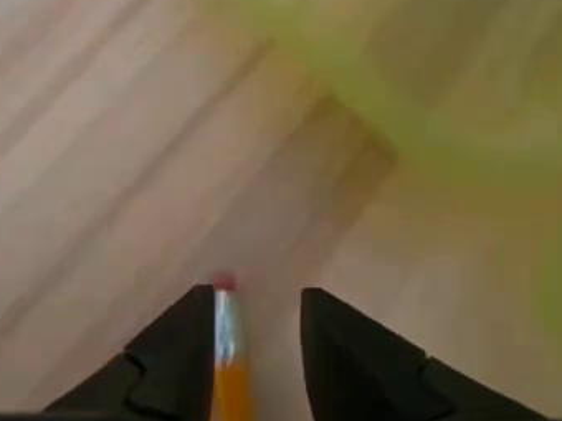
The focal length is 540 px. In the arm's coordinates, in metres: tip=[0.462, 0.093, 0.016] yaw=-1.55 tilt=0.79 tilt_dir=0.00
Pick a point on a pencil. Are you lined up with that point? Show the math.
Pencil: pixel (235, 402)
Going straight down, the gripper lands at: (257, 343)
Error right in the image ≈ -0.005 m
Error up in the image ≈ -0.014 m
Image right, in the arm's axes = (cos(yaw), sin(yaw)) = (cos(-1.55), sin(-1.55)) = (0.021, -1.000)
Image up, in the arm's axes = (-sin(yaw), cos(yaw)) = (1.000, 0.021)
Move = error right × image right + error up × image up = -0.005 × (0.021, -1.000) + (-0.014) × (1.000, 0.021) = (-0.014, 0.005) m
New position = tip + move = (0.462, 0.093) + (-0.014, 0.005) = (0.448, 0.098) m
Distance to move = √((-0.014)² + 0.005²) = 0.015 m
Lined up (within 0.02 m)? 0.015 < 0.02, so yes
